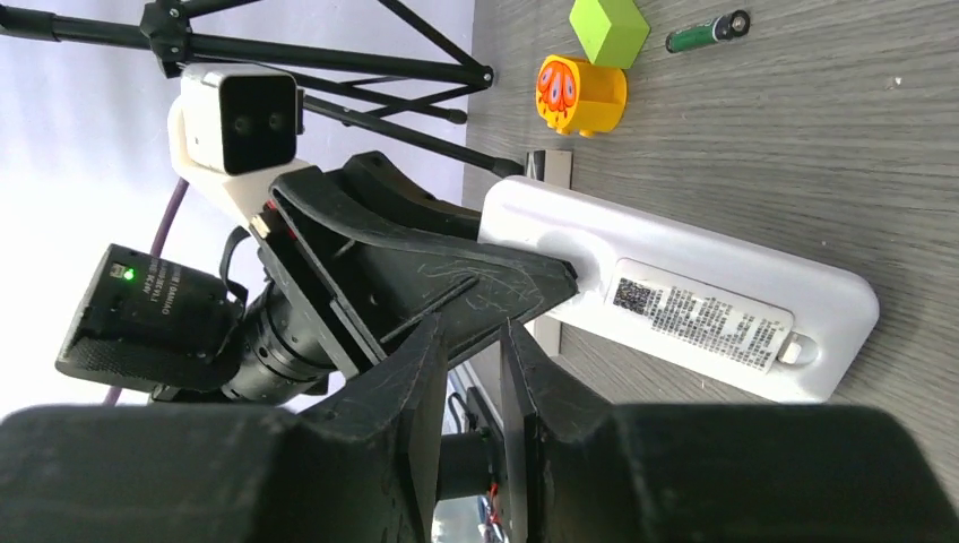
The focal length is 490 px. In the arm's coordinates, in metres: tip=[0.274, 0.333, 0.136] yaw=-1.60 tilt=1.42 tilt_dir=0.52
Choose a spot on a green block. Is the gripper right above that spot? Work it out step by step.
Green block: pixel (611, 48)
Going straight down, the gripper lands at: (657, 329)
Offset right in the picture ≈ -0.074 m
Offset up in the picture ≈ 0.152 m
Picture right, in the arm's axes = (cos(yaw), sin(yaw)) = (cos(-1.60), sin(-1.60)) = (-0.029, -1.000)
Picture up, in the arm's axes = (-sin(yaw), cos(yaw)) = (1.000, -0.029)
Move = offset right × picture right + offset up × picture up = -0.074 × (-0.029, -1.000) + 0.152 × (1.000, -0.029) = (0.154, 0.070) m
New position = tip + move = (0.274, 0.333) + (0.154, 0.070) = (0.428, 0.403) m
Distance to move = √(0.154² + 0.070²) = 0.169 m
Lined up (within 0.02 m)? 0.169 ≥ 0.02, so no
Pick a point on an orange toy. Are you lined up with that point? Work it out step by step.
Orange toy: pixel (580, 89)
Going straight down, the gripper lands at: (657, 329)
Offset right in the picture ≈ -0.089 m
Offset up in the picture ≈ 0.133 m
Picture right, in the arm's axes = (cos(yaw), sin(yaw)) = (cos(-1.60), sin(-1.60)) = (-0.029, -1.000)
Picture up, in the arm's axes = (-sin(yaw), cos(yaw)) = (1.000, -0.029)
Move = offset right × picture right + offset up × picture up = -0.089 × (-0.029, -1.000) + 0.133 × (1.000, -0.029) = (0.136, 0.085) m
New position = tip + move = (0.274, 0.333) + (0.136, 0.085) = (0.410, 0.418) m
Distance to move = √(0.136² + 0.085²) = 0.160 m
Lined up (within 0.02 m)? 0.160 ≥ 0.02, so no
